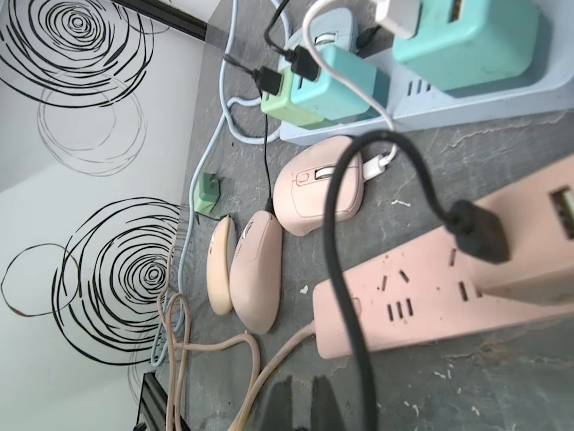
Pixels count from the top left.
farther from viewpoint the spot at x=163, y=245 vs the spot at x=353, y=292: The spot at x=163, y=245.
the spot at x=482, y=310 z distance from camera: 0.137 metres.
the spot at x=460, y=281 vs the spot at x=502, y=62 farther: The spot at x=460, y=281.
camera range to the spot at x=556, y=92: 0.129 metres.
